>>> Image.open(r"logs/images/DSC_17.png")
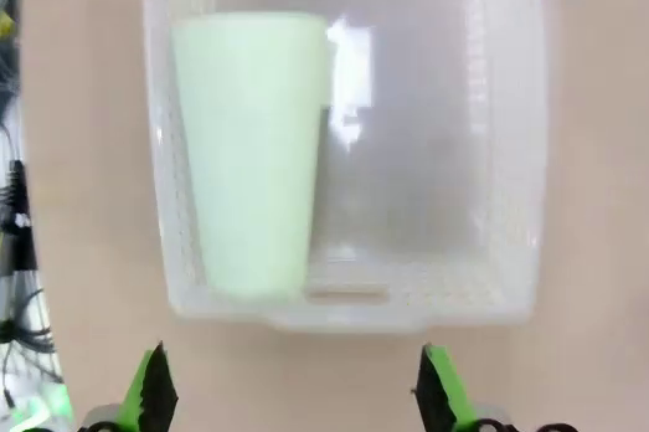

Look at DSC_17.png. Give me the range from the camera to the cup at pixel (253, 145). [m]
0.217

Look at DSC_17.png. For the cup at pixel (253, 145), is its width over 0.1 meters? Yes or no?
No.

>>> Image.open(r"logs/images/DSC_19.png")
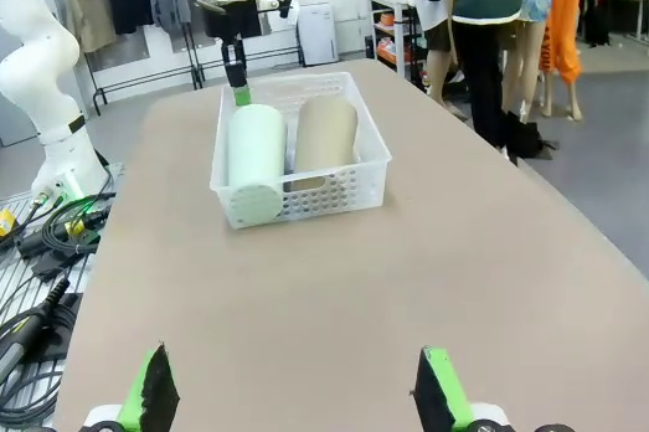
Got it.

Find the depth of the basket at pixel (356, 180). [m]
0.520

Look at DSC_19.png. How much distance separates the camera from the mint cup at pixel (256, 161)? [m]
0.529

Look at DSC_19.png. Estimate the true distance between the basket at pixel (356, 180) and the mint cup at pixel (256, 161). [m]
0.120

